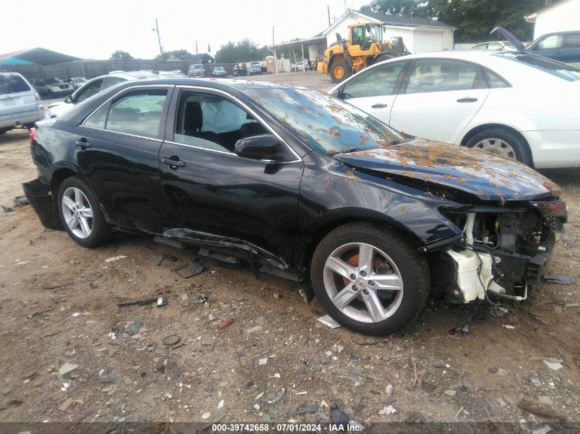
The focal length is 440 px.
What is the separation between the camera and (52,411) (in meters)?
2.38

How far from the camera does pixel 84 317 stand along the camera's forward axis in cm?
330

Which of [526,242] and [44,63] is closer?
[526,242]

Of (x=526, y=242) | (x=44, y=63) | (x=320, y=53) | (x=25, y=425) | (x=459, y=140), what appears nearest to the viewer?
(x=25, y=425)

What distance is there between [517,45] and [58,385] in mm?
8981

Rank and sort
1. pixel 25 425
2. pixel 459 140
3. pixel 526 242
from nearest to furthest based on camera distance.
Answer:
pixel 25 425, pixel 526 242, pixel 459 140

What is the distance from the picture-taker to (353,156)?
3051mm

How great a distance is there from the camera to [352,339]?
2932 mm

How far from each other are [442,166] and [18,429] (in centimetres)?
291

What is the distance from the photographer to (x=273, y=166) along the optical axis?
10.1 ft

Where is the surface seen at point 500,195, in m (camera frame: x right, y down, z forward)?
(1.29, -0.13, 2.70)

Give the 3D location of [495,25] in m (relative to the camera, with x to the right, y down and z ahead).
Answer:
(19.24, -17.95, 41.16)

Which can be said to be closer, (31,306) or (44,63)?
(31,306)

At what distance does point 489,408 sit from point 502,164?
1.79 meters

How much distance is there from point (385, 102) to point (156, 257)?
12.3 feet

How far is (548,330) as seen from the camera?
2.93m

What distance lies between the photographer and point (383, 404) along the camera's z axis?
238cm

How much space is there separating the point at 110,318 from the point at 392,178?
2.29m

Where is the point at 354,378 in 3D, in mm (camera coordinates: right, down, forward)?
(380, 949, 2584)

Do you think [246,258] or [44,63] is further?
[44,63]

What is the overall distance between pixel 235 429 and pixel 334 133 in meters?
2.19

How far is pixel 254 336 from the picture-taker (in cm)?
301

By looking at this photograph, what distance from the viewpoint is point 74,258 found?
4.32 meters
